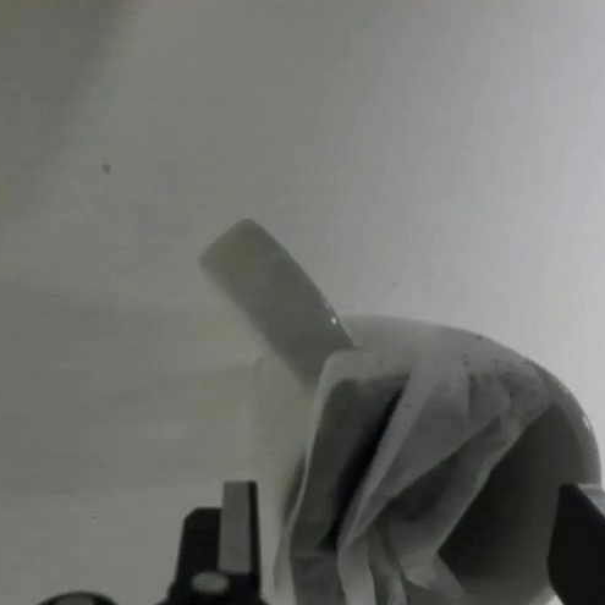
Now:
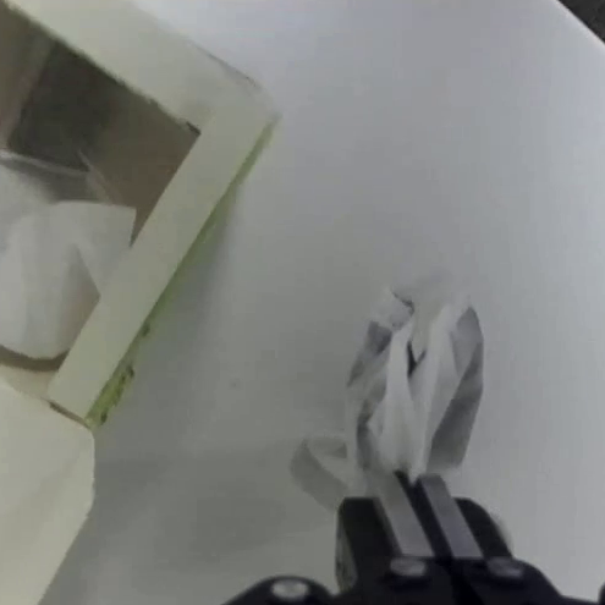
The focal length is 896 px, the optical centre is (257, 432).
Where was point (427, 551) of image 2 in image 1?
on the gripper
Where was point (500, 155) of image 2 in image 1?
out of view
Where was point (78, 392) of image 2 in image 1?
out of view
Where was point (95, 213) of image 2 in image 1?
out of view
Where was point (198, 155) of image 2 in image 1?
out of view
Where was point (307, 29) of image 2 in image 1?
out of view
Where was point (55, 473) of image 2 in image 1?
out of view
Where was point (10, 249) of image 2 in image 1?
out of view
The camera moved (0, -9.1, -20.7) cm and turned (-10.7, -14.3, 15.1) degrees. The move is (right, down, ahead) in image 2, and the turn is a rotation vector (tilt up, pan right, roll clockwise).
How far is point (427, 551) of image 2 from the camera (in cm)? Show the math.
Same point in image 1: it moves with the camera, so can't triangulate
Estimated depth ~ 14.2 cm
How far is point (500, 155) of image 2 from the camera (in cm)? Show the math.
Same point in image 1: out of view, so can't triangulate
Estimated depth ~ 41.5 cm
